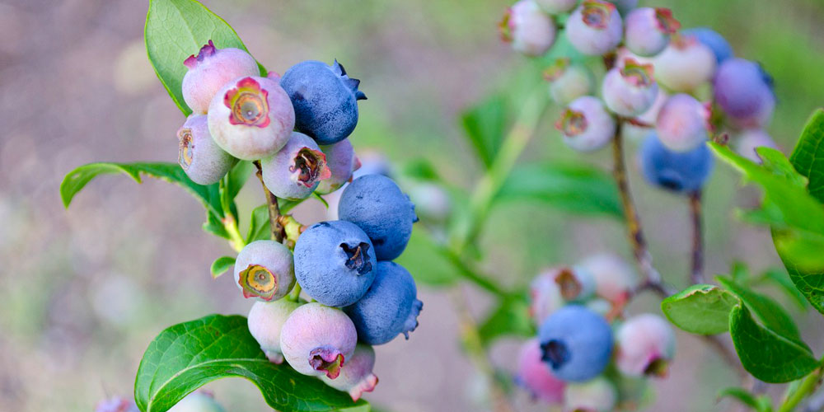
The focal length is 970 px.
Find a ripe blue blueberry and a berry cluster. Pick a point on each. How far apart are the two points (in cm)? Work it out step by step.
Ripe blue blueberry: at (323, 100), depth ~ 14.9 cm
Berry cluster: at (321, 249), depth ~ 14.4 cm
Difference across the image ~ 2.3 cm
Depth difference = 14.9 - 14.4 = 0.5 cm
Total distance = sqrt(difference across the image**2 + depth difference**2) = sqrt(2.3**2 + 0.5**2) = 2.4 cm
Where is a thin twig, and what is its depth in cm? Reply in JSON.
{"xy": [696, 238], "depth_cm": 22.2}
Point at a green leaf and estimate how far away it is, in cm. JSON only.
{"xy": [136, 174], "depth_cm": 16.1}
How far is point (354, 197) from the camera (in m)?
0.154
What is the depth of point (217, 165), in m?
0.149
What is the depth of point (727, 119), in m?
0.209
